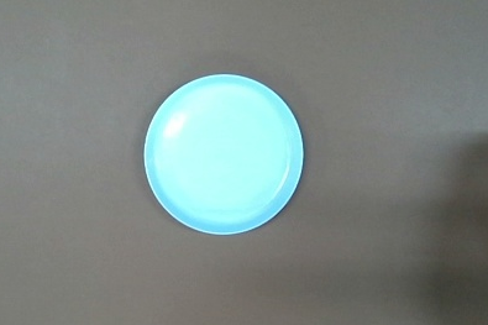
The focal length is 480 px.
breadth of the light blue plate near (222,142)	186 mm
